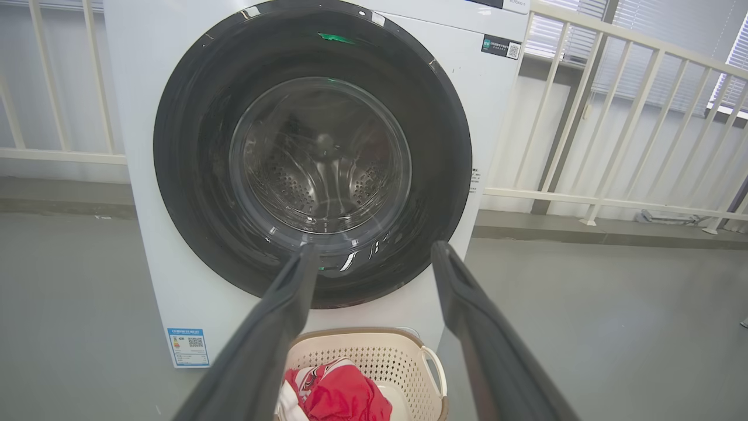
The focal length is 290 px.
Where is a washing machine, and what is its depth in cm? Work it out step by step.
Pixel: (312, 110)
Opposite edges: (131, 183), (483, 183)
Size in the image = 483 - 131 = 352 px
True size ≈ 60.9 cm
Depth = focal length × true size / size in the image = 290 × 60.9 / 352 = 50.2 cm
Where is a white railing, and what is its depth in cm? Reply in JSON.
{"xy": [624, 35], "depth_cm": 133.6}
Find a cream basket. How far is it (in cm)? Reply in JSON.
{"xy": [388, 352], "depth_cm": 65.4}
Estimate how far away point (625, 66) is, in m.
1.483
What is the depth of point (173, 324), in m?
0.566
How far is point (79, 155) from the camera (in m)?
1.295
